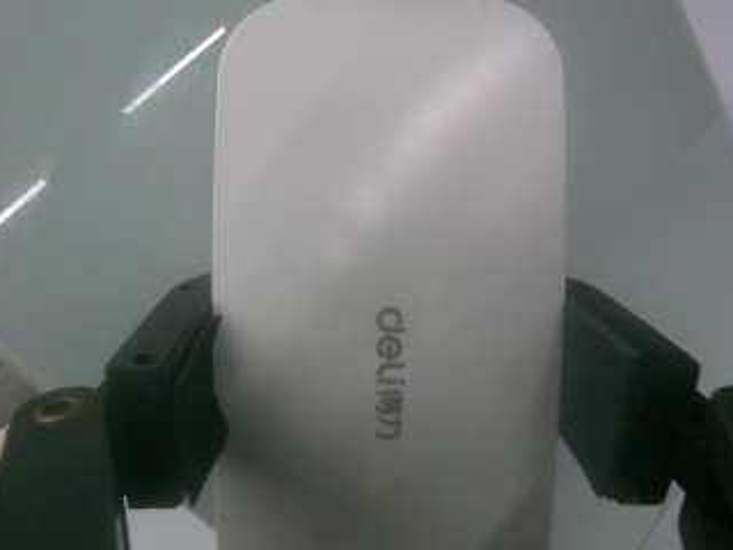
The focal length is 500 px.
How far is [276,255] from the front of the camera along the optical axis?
0.082 m

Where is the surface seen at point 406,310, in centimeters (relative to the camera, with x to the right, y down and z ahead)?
(0.6, 0.6, 8.3)

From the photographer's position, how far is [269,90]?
82 mm

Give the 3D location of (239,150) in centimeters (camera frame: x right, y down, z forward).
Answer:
(-2.1, -2.1, 8.2)

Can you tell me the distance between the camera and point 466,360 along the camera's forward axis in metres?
0.085

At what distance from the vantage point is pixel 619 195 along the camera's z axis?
16.8cm

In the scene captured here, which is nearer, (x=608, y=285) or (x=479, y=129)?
(x=479, y=129)

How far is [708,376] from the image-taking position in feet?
0.658

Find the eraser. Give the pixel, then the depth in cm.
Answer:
(388, 230), 8.1 cm

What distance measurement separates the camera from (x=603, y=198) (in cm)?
16.4

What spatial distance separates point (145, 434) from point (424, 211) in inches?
2.11

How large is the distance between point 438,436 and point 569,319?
30 millimetres

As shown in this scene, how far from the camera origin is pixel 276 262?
0.269 feet

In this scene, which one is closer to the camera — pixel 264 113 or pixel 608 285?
pixel 264 113

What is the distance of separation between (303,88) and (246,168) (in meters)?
0.016

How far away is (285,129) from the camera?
82 millimetres

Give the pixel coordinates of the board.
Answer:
(14, 138)

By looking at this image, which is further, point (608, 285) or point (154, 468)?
point (608, 285)

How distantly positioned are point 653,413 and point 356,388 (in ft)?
0.142
